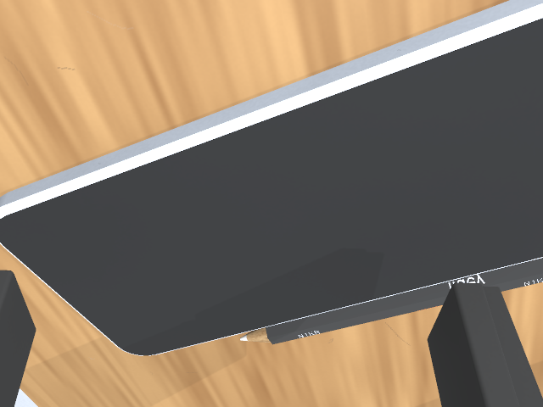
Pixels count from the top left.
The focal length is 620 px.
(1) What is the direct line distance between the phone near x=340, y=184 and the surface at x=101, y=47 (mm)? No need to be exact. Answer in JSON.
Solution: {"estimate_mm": 61}
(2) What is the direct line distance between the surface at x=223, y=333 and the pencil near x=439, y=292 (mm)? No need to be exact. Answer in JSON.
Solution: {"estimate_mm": 65}
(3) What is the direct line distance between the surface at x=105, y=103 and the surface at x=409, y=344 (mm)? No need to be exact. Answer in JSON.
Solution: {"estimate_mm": 128}
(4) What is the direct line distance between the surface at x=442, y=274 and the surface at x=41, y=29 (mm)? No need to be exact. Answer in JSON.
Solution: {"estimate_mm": 116}
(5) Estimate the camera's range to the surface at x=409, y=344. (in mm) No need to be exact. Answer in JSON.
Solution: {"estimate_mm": 206}
